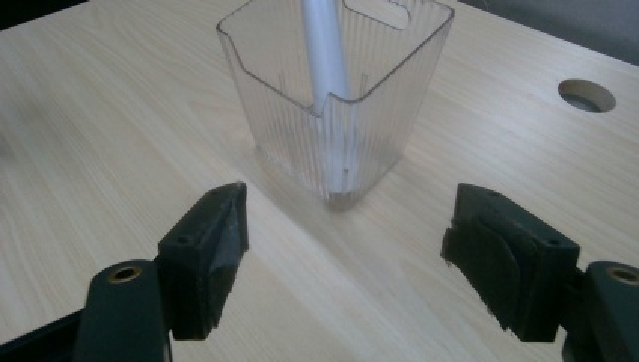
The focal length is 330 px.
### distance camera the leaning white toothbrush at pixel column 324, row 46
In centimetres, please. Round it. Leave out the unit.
21

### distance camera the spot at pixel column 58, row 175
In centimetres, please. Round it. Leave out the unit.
27

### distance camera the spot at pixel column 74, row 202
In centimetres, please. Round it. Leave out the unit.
25

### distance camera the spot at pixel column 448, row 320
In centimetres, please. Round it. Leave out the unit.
20

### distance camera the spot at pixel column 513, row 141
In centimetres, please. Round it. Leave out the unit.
28

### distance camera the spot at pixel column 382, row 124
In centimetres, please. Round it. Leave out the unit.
18

